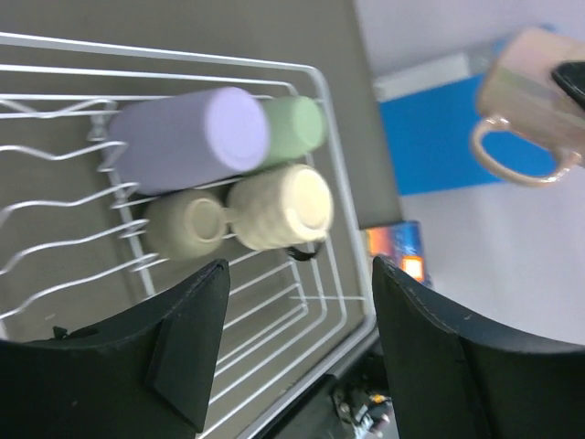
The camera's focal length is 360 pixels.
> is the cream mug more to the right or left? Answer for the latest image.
right
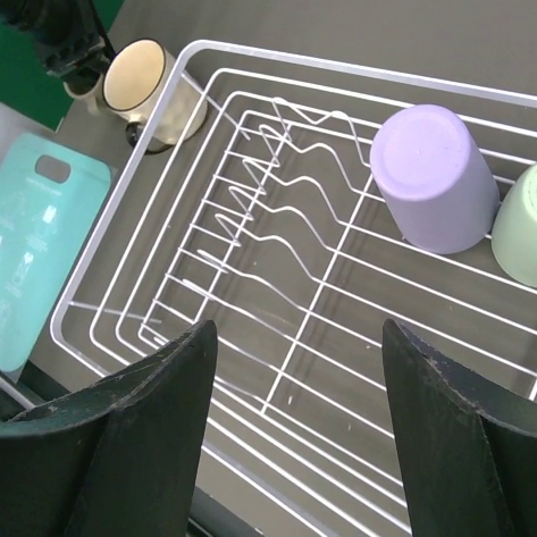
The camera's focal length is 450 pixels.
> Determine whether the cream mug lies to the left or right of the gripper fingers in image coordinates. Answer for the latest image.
left
